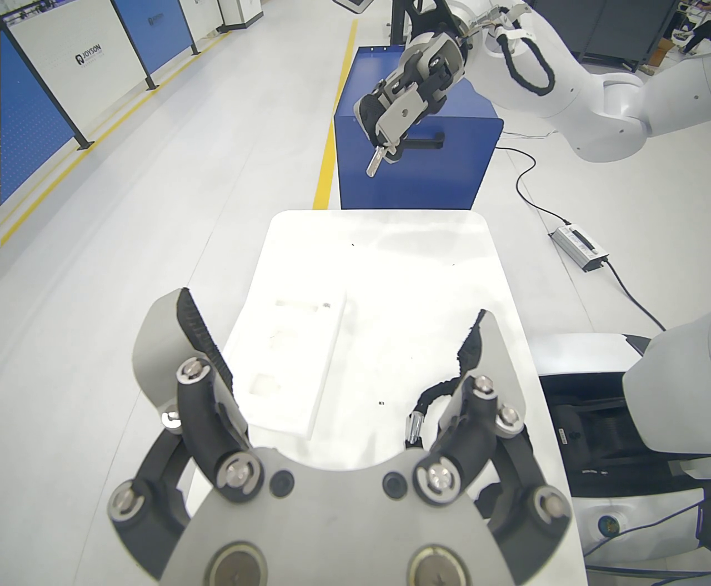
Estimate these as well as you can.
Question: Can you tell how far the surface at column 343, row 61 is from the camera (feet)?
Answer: approximately 10.2 feet

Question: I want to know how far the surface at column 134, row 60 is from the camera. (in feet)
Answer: approximately 9.5 feet

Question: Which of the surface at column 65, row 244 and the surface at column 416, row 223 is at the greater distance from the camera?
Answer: the surface at column 65, row 244

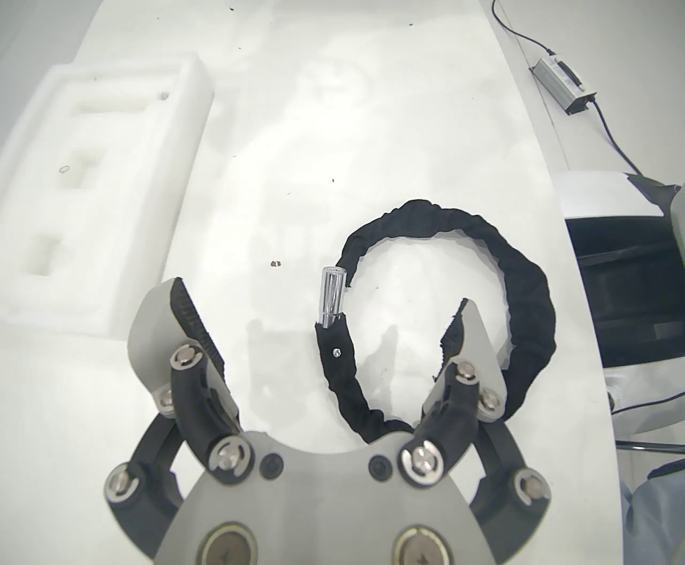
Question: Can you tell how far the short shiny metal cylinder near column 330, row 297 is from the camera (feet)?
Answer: approximately 0.6 feet

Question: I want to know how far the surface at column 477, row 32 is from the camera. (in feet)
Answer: approximately 1.0 feet

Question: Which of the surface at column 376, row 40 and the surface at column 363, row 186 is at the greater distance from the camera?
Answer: the surface at column 376, row 40

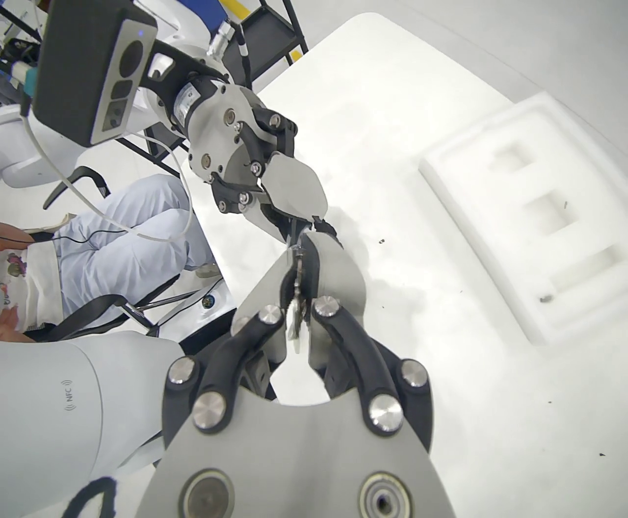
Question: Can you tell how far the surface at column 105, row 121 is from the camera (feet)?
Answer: approximately 0.4 feet

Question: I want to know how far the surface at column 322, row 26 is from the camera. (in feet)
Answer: approximately 4.7 feet

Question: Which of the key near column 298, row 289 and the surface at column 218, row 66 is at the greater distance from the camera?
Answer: the surface at column 218, row 66

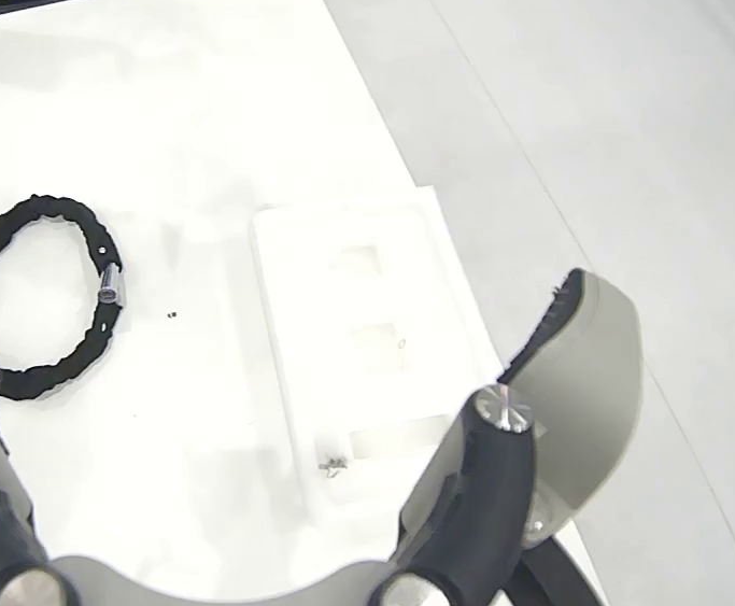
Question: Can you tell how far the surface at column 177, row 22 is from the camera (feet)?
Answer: approximately 2.0 feet

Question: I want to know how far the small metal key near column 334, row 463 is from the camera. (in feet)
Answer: approximately 1.5 feet

